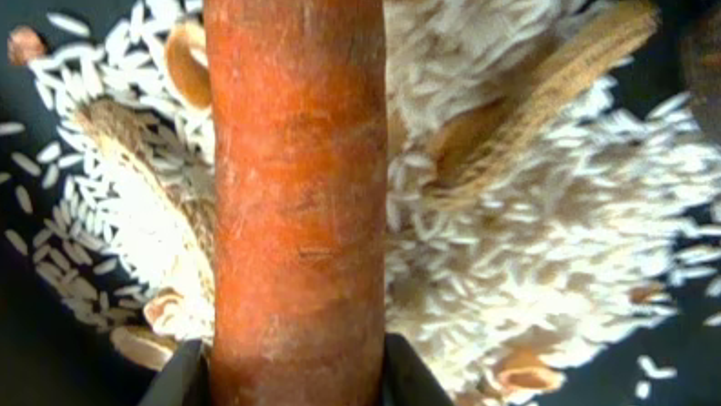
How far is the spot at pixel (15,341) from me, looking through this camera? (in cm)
12.6 centimeters
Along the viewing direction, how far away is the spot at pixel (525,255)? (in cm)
12.8 centimeters
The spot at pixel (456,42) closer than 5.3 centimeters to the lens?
No
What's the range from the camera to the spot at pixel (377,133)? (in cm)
8.1 centimeters
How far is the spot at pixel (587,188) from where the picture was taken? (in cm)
12.2 centimeters
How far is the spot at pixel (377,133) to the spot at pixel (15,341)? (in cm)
9.9 centimeters
